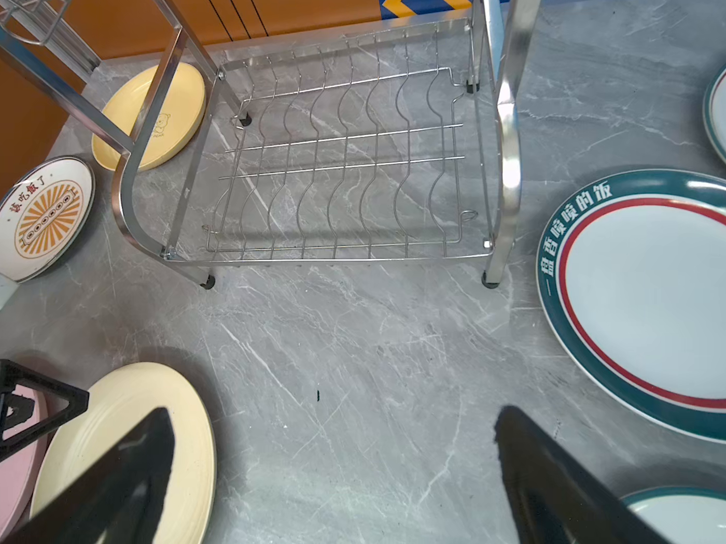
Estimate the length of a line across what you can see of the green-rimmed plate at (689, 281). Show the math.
Physical size ≈ 19.7 cm
Edge pixels: (690, 172), (690, 434)
Size in the image = 434 - 172 = 262 px
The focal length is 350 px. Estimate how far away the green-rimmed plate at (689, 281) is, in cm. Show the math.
Depth = focal length · physical size / size in the image = 350 · 19.7 / 262 = 26.3 cm
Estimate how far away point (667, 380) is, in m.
0.26
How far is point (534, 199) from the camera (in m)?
0.35
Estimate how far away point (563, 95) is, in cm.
39.1
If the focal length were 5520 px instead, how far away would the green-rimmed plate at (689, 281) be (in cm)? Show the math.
Depth = focal length · physical size / size in the image = 5520 · 19.7 / 262 = 415.1 cm
